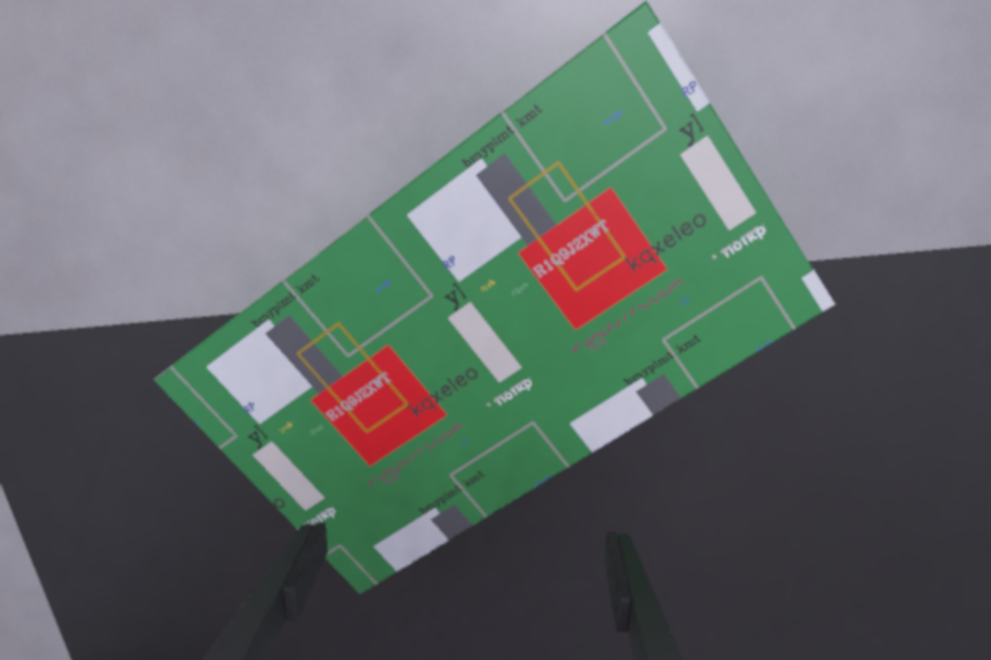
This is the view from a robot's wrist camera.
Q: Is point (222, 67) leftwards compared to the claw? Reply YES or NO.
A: YES
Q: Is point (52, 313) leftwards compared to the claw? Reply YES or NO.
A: YES
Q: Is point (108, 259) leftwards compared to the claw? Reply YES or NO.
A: YES
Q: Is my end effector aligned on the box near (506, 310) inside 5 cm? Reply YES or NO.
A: YES
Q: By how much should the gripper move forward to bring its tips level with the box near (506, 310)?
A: Approximately 6.2 cm.
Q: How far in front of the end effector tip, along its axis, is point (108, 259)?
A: Around 10.4 cm forward.
